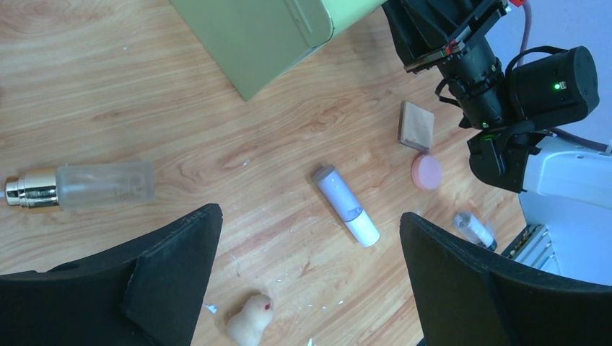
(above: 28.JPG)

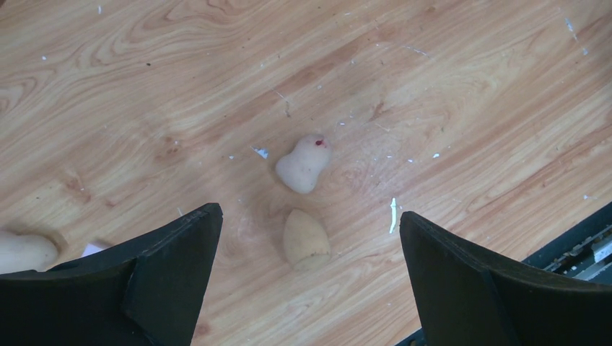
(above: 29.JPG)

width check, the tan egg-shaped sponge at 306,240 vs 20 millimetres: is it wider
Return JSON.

{"result": true}

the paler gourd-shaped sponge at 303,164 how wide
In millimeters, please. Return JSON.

{"result_mm": 31}

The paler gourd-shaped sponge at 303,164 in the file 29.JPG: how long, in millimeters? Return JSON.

{"result_mm": 50}

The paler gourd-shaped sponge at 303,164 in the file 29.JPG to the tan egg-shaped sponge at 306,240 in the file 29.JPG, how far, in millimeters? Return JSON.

{"result_mm": 62}

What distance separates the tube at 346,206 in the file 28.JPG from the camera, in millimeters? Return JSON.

{"result_mm": 388}

